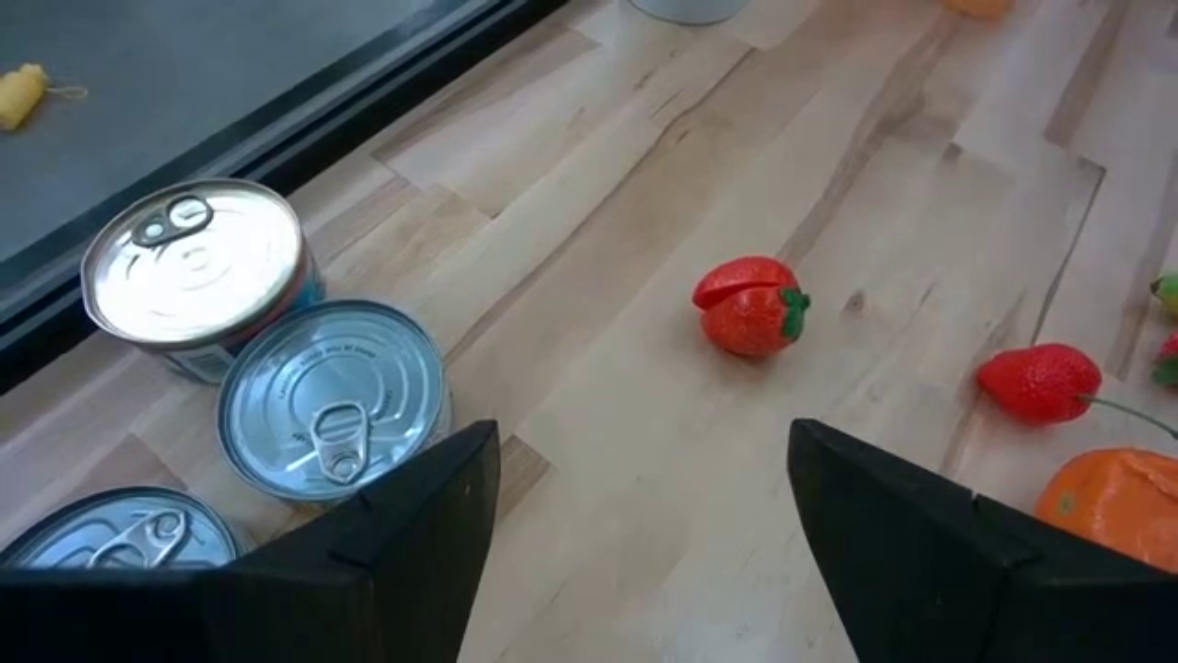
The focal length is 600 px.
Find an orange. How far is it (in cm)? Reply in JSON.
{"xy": [1114, 507], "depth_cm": 21.3}
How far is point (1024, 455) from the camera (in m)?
0.27
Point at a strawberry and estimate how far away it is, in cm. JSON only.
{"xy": [1040, 383], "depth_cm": 25.8}
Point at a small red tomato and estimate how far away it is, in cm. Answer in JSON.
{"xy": [750, 308], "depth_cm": 25.9}
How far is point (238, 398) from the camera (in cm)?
22.7
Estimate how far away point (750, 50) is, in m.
0.41
